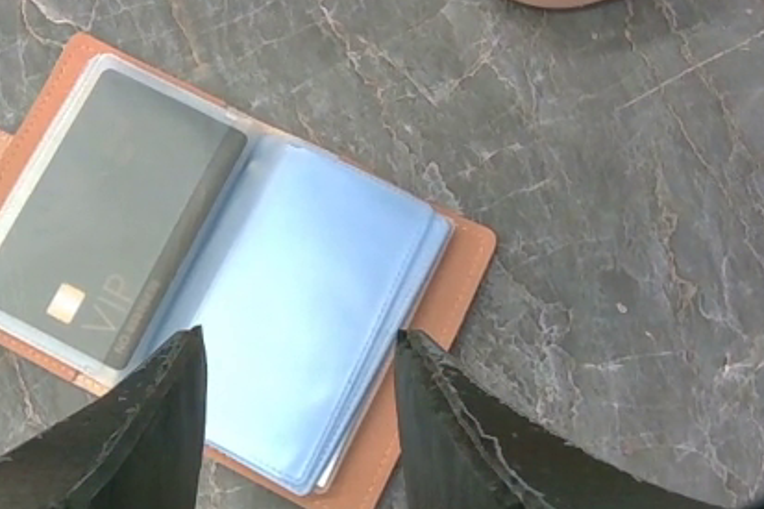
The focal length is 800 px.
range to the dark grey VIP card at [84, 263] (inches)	9.9
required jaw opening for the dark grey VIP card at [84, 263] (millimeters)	54
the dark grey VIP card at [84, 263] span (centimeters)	8.5
